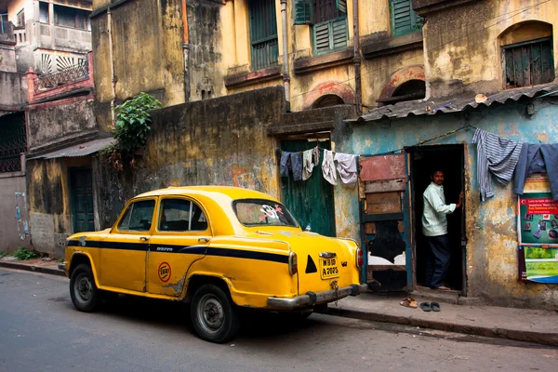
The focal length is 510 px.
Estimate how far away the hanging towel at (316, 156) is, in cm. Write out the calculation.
Endpoints: (317, 145), (317, 166)
True span ≈ 37.8 cm
Apparent span = 166 − 145 = 21 px
Depth = focal length × true span / apparent span = 510 × 37.8 / 21 = 918.0 cm
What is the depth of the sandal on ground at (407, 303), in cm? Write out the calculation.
Endpoints: (399, 302), (417, 305)
True span ≈ 27.5 cm
Apparent span = √((417 − 399)² + (305 − 302)²) = 18 px
Depth = focal length × true span / apparent span = 510 × 27.5 / 18 = 779.2 cm
